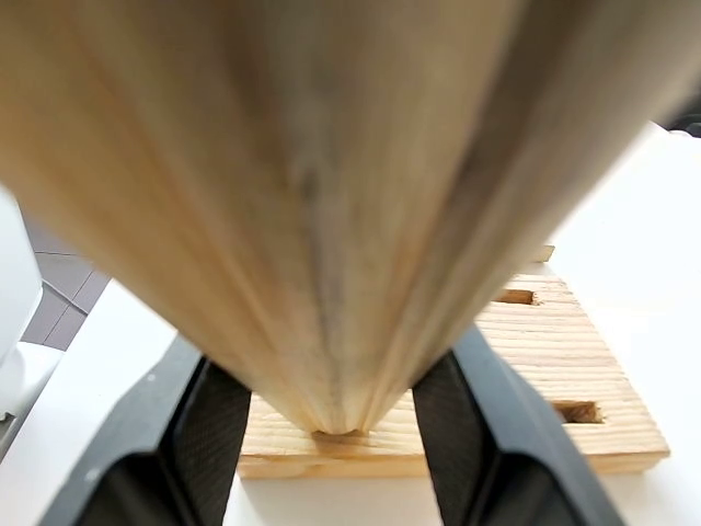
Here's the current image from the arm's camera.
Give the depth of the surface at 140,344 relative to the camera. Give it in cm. ~20.4 centimeters
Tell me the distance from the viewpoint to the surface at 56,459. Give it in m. ~0.160 meters
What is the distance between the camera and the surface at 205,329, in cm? ~5.7 centimeters
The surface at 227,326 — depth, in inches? ~2.2 inches
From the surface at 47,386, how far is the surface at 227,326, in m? ~0.200 meters
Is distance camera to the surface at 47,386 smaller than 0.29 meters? yes
